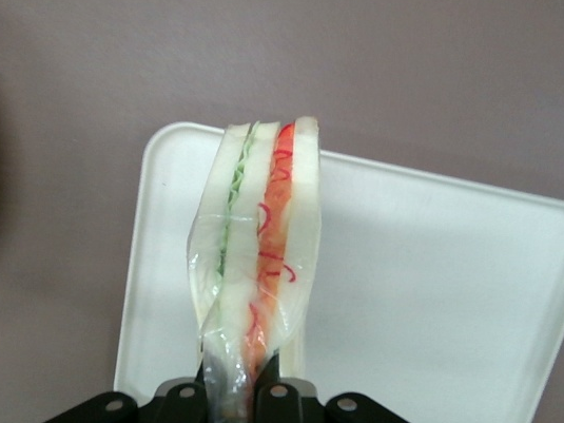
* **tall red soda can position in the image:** No tall red soda can in this image.
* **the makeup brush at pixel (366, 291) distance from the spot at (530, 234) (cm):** No makeup brush in this image.
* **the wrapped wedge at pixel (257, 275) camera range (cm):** 15
